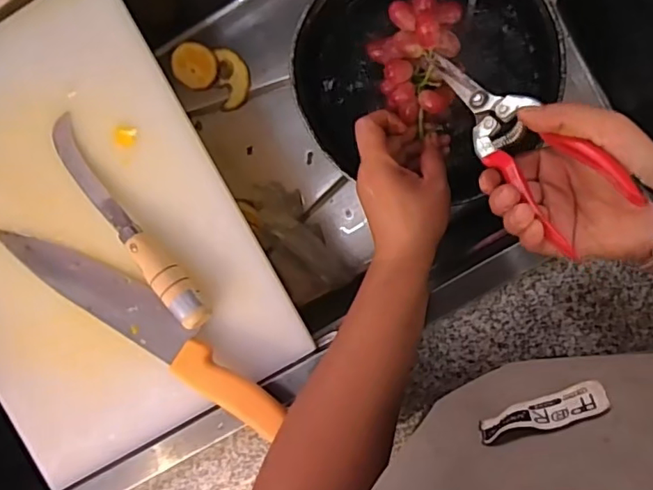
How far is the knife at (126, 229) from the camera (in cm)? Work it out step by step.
Edges: (53, 125), (203, 326)
Actual size parallel to the image plane ≈ 19.9 cm
Size in the image = √((203 − 53)² + (326 − 125)²) = 251 px
Focal length ≈ 550 px
Depth = focal length × actual size / size in the image = 550 × 19.9 / 251 = 43.6 cm
